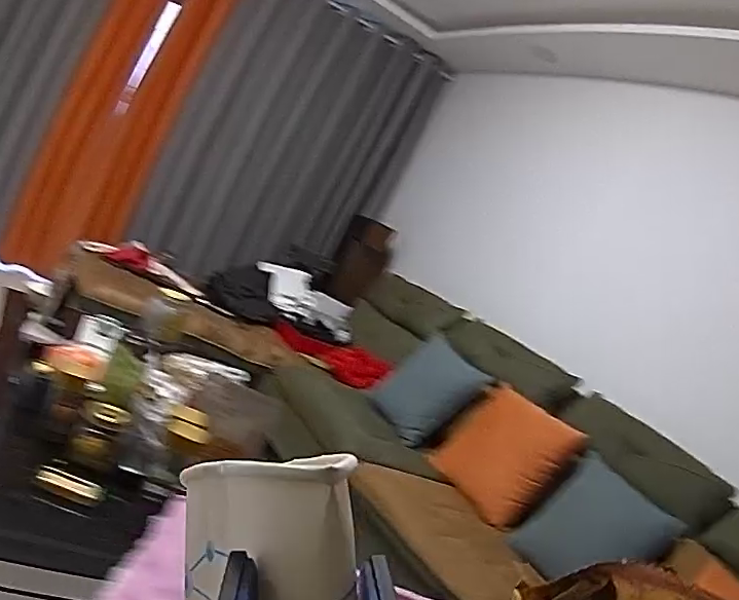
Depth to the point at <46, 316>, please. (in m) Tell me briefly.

The depth of the point at <46, 316> is 1.447 meters.

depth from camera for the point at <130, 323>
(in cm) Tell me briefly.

The point at <130, 323> has a depth from the camera of 190.9 centimeters.

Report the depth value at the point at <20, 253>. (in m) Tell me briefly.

From the viewpoint of this photo, the point at <20, 253> is 3.150 meters away.

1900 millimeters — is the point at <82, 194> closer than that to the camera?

No.

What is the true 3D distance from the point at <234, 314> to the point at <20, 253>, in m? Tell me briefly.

The real-world distance between the point at <234, 314> and the point at <20, 253> is approximately 1.473 meters.

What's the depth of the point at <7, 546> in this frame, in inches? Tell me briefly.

The point at <7, 546> appears at a camera distance of 27.1 inches.

